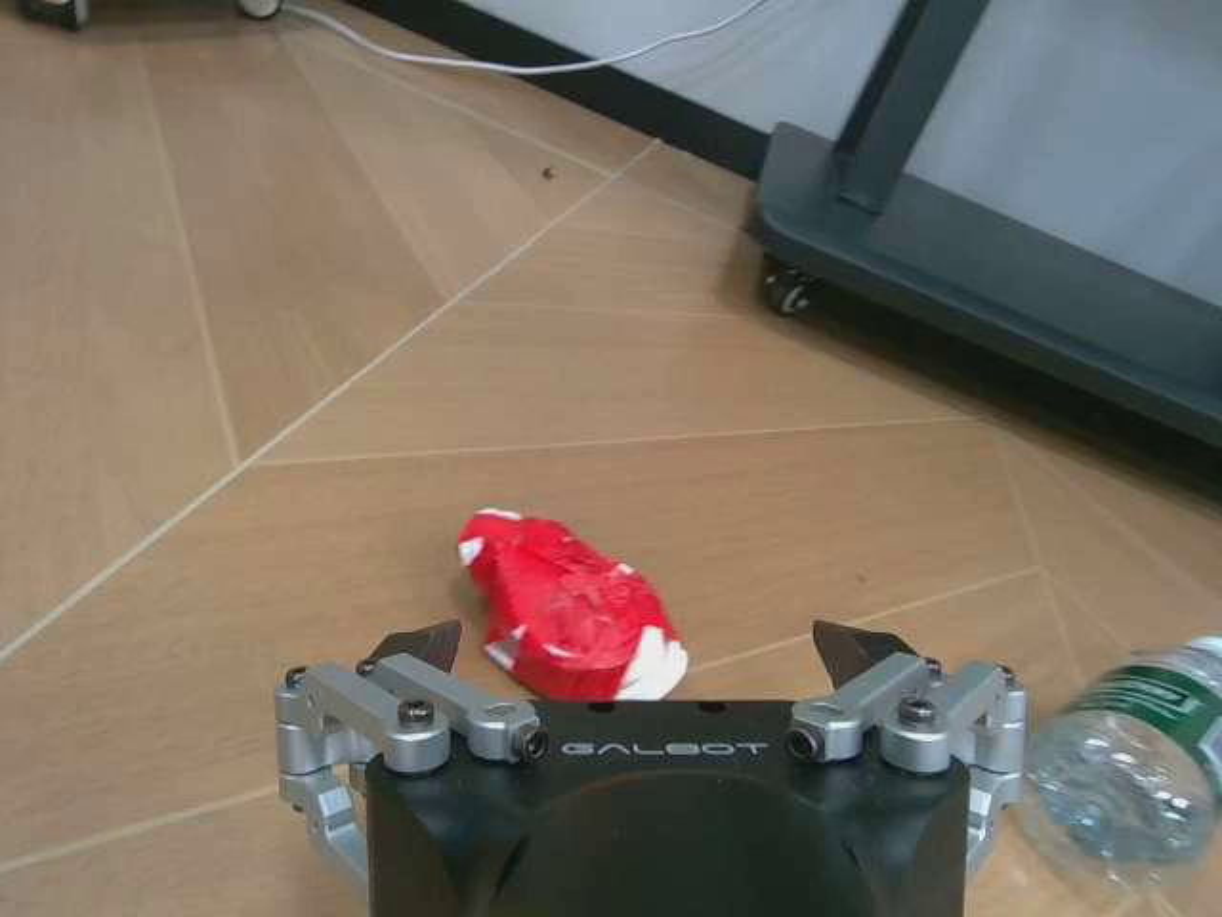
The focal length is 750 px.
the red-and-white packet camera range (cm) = 25.2
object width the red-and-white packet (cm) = 5.4
